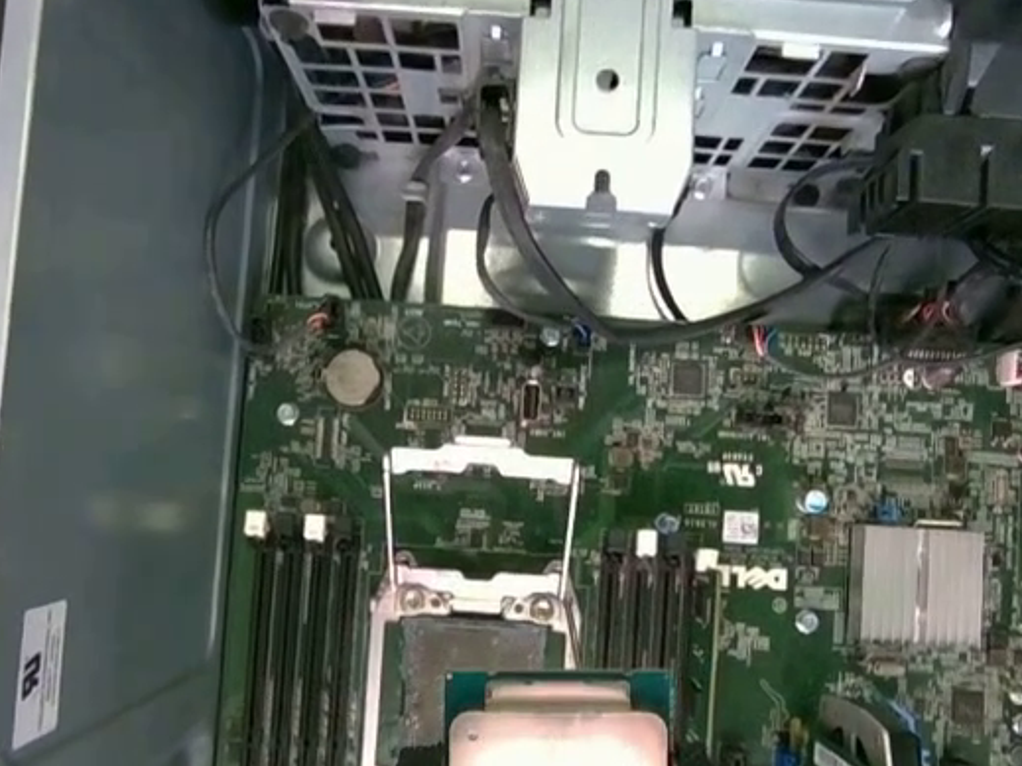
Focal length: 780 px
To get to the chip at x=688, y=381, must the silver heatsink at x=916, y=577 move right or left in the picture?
Left
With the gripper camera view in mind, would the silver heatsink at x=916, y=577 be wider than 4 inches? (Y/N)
N
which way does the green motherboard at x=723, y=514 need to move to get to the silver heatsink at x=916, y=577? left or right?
Right
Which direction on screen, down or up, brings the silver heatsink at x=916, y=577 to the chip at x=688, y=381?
Up
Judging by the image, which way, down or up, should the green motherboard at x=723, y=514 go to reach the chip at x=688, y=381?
Up
